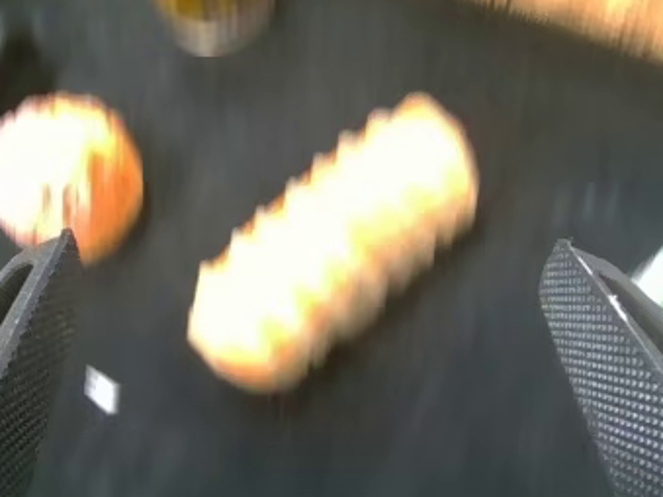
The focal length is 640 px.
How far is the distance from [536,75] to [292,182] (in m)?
0.126

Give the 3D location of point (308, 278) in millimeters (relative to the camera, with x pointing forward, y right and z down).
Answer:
(269, -11, 13)

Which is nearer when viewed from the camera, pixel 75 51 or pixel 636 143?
pixel 636 143

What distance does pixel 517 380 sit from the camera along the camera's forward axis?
0.901ft

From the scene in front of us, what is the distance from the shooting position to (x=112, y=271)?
0.324 m

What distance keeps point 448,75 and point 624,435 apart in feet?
0.840

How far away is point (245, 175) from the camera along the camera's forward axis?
0.328 meters

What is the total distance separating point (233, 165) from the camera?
1.085 ft

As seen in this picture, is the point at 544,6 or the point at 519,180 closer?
the point at 519,180

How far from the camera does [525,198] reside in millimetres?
299

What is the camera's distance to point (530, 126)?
309 millimetres

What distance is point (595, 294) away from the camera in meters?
0.107

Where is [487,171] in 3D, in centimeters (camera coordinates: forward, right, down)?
(30.6, 7.1, -3.5)

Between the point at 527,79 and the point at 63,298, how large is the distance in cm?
26.5

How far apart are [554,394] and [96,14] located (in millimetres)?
326

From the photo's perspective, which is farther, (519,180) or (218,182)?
(218,182)

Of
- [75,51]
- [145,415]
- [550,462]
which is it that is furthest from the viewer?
[75,51]

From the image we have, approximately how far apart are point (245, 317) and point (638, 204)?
0.176 m

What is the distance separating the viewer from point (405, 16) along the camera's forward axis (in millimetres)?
339

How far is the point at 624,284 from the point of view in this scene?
0.106 m

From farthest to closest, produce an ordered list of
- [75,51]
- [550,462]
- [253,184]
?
[75,51] → [253,184] → [550,462]

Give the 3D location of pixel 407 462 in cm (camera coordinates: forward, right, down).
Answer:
(27.2, 3.2, 9.2)

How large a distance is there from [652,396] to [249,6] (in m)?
0.306
